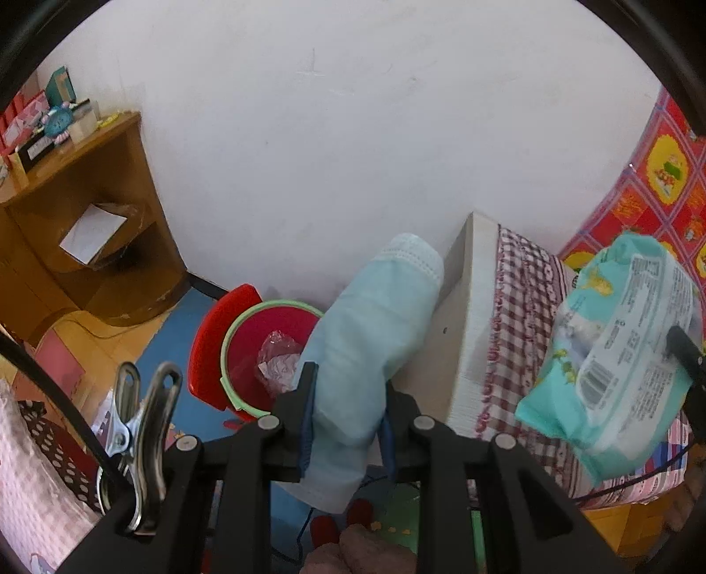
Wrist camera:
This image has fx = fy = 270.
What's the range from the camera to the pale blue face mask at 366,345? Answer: It's roughly 108 mm from the lens.
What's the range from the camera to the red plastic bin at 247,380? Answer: It's roughly 537 mm from the lens.
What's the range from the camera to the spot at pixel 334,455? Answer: It's roughly 91 mm from the lens.
